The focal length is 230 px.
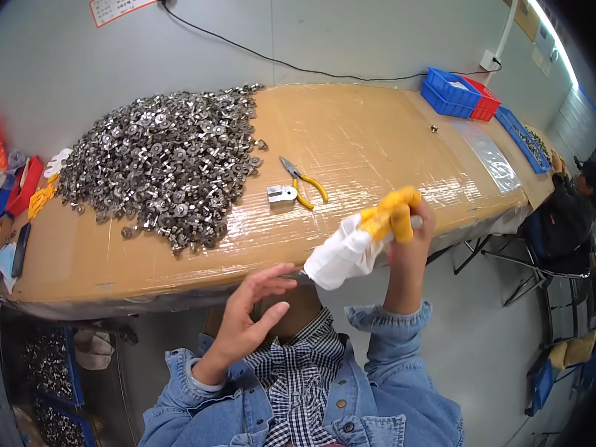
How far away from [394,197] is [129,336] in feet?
3.762

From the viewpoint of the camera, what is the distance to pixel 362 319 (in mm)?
359

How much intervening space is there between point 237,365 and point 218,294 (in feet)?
0.545

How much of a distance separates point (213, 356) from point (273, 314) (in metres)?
0.104

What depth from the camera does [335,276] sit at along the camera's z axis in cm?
27.2

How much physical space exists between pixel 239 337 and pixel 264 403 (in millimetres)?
114

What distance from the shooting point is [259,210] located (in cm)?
37.2

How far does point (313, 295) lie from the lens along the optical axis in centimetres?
54.5

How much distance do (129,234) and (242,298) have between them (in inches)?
9.70

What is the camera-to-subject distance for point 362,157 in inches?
17.53

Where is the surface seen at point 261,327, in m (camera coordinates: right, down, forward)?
(-0.042, 0.127, 0.257)

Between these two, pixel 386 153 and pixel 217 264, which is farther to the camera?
pixel 386 153

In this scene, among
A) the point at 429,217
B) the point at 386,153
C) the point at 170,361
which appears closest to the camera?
the point at 429,217

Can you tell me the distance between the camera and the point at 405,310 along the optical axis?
0.289m

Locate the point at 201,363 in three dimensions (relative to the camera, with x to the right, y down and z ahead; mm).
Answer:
(-134, 204, 265)

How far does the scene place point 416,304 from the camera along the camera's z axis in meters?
0.291

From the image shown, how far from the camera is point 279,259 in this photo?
345mm

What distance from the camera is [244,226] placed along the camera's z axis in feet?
1.175

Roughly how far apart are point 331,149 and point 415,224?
0.272 m

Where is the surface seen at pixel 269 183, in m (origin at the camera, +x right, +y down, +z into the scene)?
(-0.049, -0.071, 0.400)

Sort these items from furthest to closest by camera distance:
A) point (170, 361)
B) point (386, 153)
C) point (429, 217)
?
1. point (386, 153)
2. point (170, 361)
3. point (429, 217)
